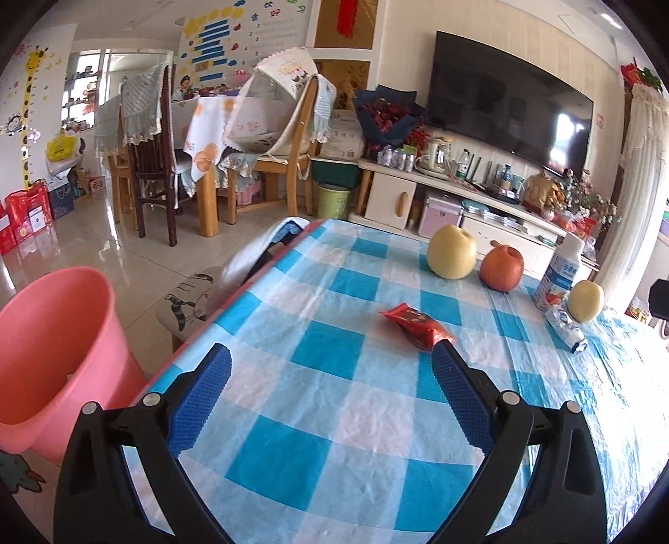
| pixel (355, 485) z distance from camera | 4.8 inches |
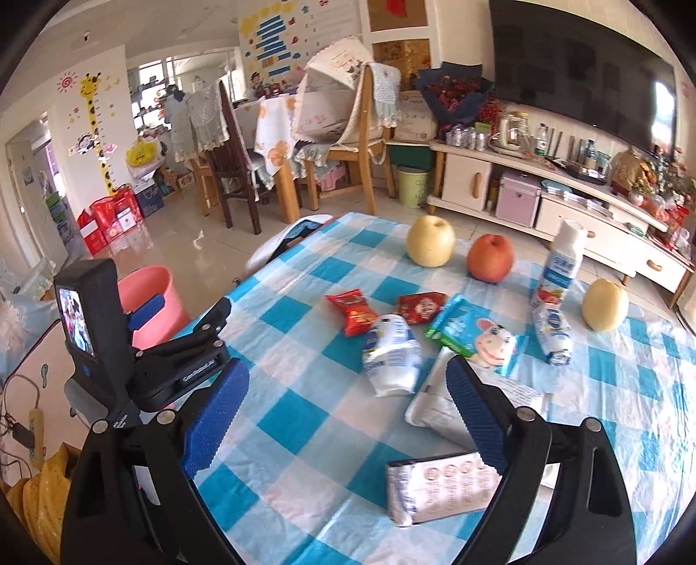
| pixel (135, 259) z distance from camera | 64.3 inches |
